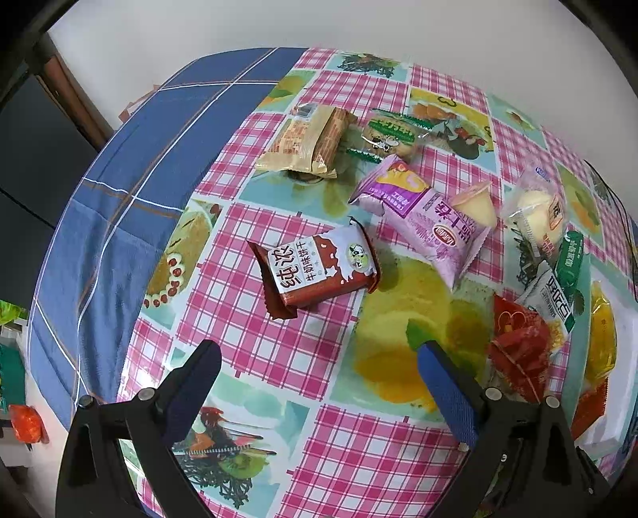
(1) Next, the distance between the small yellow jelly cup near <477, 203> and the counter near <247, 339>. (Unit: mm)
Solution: My estimate is 196 millimeters.
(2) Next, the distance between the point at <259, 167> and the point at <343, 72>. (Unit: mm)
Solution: My estimate is 220 millimeters.
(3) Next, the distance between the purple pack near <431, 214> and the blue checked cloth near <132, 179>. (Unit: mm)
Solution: My estimate is 321 millimeters.
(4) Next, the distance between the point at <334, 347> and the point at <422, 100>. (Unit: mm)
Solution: My estimate is 301 millimeters.
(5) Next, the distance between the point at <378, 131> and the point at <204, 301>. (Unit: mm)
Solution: My estimate is 206 millimeters.
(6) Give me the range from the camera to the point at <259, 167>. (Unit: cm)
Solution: 18.3 centimeters from the camera.
